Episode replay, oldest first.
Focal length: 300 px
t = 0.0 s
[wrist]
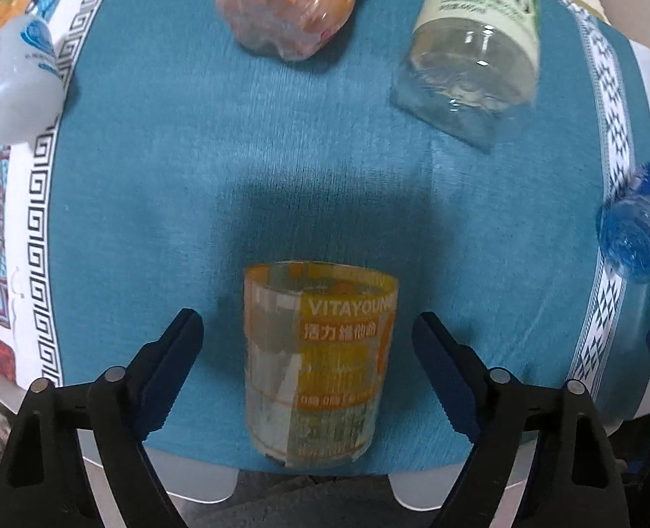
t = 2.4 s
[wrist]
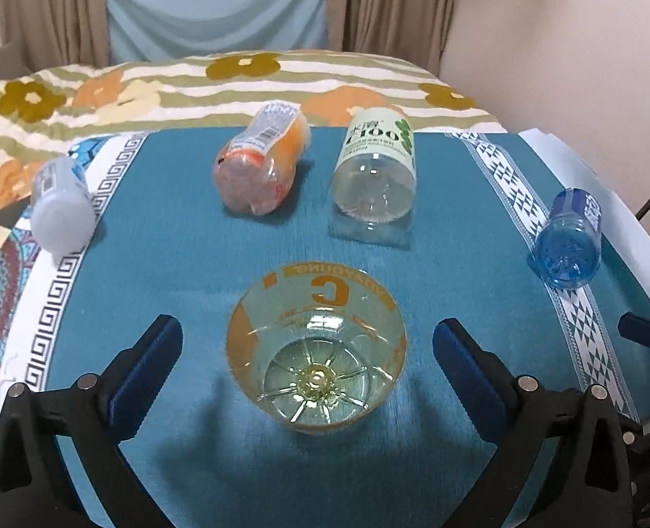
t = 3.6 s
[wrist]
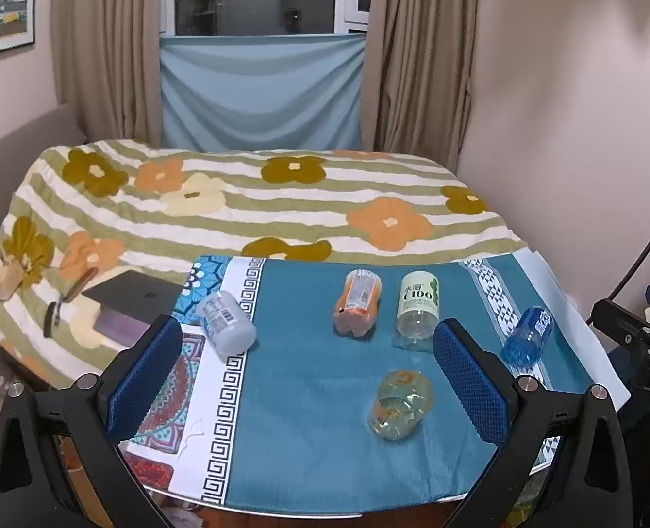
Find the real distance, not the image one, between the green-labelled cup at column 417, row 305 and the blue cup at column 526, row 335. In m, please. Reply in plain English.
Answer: The green-labelled cup at column 417, row 305 and the blue cup at column 526, row 335 sit about 0.176 m from each other.
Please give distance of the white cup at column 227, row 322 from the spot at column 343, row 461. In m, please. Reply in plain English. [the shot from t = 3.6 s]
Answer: The Euclidean distance from the white cup at column 227, row 322 to the spot at column 343, row 461 measures 0.219 m.
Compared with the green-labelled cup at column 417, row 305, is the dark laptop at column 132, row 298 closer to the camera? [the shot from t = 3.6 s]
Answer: no
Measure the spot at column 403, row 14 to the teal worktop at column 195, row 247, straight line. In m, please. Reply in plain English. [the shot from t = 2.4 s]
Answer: The 3D distance between the spot at column 403, row 14 and the teal worktop at column 195, row 247 comes to 1.447 m.
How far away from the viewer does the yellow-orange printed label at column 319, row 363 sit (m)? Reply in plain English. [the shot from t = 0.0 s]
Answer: From where the picture was taken, the yellow-orange printed label at column 319, row 363 is about 0.089 m away.
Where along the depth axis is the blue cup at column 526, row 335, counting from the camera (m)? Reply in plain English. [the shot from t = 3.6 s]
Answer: In camera coordinates, the blue cup at column 526, row 335 has a depth of 0.348 m.
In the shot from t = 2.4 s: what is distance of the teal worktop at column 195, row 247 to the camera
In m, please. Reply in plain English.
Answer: The teal worktop at column 195, row 247 is at a depth of 0.204 m.
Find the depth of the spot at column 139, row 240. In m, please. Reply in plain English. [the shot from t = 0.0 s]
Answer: The spot at column 139, row 240 sits 0.134 m from the camera.
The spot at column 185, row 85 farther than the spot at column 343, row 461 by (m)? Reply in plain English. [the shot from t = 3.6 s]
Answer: Relative to the spot at column 343, row 461, the spot at column 185, row 85 is further back by 0.941 m.
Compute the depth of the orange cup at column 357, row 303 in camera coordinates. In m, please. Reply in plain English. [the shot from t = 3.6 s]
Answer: The orange cup at column 357, row 303 has a depth from the camera of 0.390 m.
